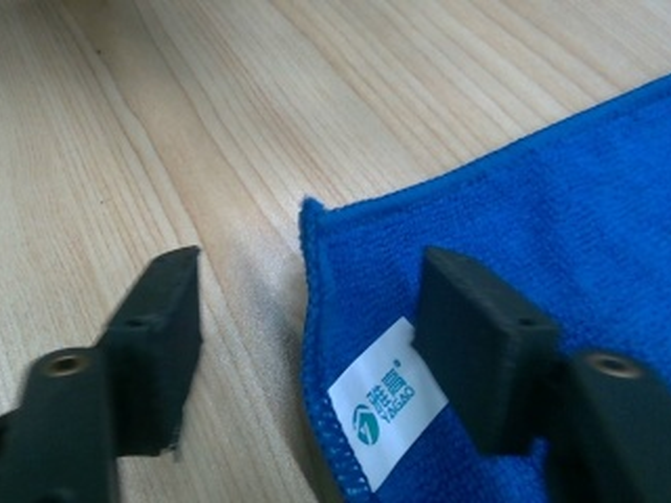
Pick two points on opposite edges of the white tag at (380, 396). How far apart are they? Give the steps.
Real size ≈ 2.0 cm
Edge pixels: (350, 366), (418, 434)
Size in pixels = √((418 − 350)² + (434 − 366)²) = 96 px
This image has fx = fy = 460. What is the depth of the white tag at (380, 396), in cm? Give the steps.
Distance = focal length × real size ÷ size in pixels = 460 × 2.0 ÷ 96 = 9.6 cm
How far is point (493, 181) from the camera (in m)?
0.130
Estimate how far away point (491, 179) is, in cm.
13.0
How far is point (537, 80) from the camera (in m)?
0.151
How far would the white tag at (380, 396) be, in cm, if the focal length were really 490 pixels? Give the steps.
Distance = focal length × real size ÷ size in pixels = 490 × 2.0 ÷ 96 = 10.2 cm
